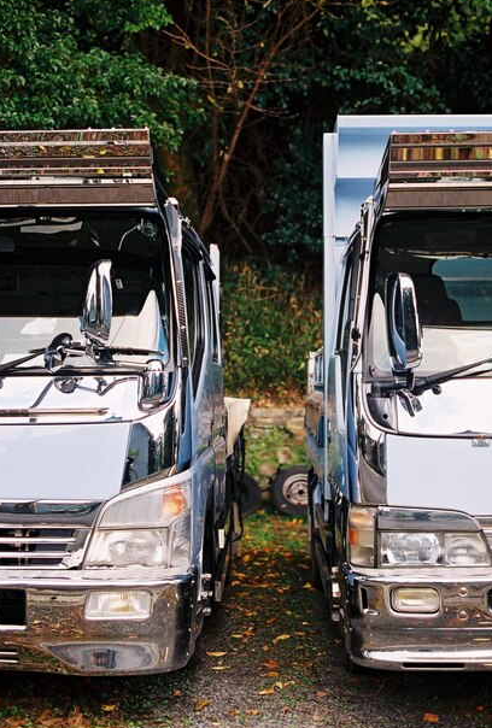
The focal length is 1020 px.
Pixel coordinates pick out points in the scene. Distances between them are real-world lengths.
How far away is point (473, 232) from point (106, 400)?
86.9 inches

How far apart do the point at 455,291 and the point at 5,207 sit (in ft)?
8.19

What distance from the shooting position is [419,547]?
487cm

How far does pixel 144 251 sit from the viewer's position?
18.2ft

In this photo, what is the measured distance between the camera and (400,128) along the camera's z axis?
6974 mm

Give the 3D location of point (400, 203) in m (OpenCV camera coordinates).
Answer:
(0.80, -0.83, 5.29)

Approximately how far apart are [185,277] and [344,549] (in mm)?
1872

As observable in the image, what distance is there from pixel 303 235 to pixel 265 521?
611 centimetres

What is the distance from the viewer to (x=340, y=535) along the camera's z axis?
210 inches

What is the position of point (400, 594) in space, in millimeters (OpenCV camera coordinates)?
(734, 1094, 4839)

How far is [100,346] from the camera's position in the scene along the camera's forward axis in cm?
510

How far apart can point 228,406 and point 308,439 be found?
38.2 inches

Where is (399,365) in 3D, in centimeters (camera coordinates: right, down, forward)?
(75, 1, 498)

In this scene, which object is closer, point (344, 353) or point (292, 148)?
point (344, 353)

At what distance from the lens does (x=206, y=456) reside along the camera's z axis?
6.20 m

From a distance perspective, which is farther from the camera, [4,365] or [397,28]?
[397,28]

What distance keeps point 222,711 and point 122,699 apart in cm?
58

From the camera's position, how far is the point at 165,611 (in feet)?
16.1

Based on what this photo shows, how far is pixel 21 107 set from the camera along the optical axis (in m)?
11.2

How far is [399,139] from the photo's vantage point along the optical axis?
16.6ft

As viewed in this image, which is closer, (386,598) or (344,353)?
(386,598)

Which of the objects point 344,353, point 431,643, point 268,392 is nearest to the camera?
point 431,643

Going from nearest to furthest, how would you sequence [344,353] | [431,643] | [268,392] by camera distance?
[431,643], [344,353], [268,392]
